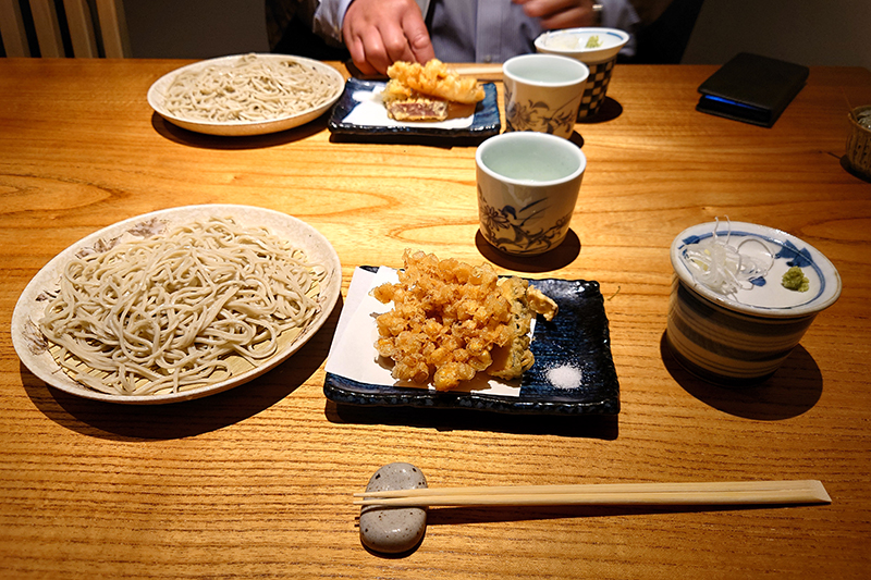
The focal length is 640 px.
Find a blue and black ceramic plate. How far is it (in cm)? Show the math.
Pixel: (543, 384)
Opposite edges: (328, 397), (609, 349)
Span in pixels = sqrt((609 - 328)^2 + (397 - 349)^2) = 285 px
Physical span: about 15.1 cm
Depth = focal length * physical span / span in pixels = 640 * 15.1 / 285 = 33.9 cm
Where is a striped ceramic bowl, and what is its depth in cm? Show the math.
Pixel: (746, 311)
Opposite edges: (676, 357), (816, 250)
Span in pixels = sqrt((816 - 676)^2 + (357 - 250)^2) = 176 px
Physical span: about 9.1 cm
Depth = focal length * physical span / span in pixels = 640 * 9.1 / 176 = 33.1 cm
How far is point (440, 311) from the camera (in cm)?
34.9
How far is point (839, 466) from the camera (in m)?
0.32
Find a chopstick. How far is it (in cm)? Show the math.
Pixel: (612, 493)
Opposite edges: (357, 496), (824, 493)
Span in pixels = sqrt((824 - 357)^2 + (496 - 493)^2) = 467 px
Physical span: about 21.6 cm
Depth = focal length * physical span / span in pixels = 640 * 21.6 / 467 = 29.6 cm
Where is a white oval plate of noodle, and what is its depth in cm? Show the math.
Pixel: (213, 270)
Opposite edges: (14, 332), (341, 267)
Span in pixels = sqrt((341 - 14)^2 + (332 - 267)^2) = 333 px
Physical span: about 20.6 cm
Depth = focal length * physical span / span in pixels = 640 * 20.6 / 333 = 39.6 cm
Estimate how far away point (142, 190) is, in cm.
52.3
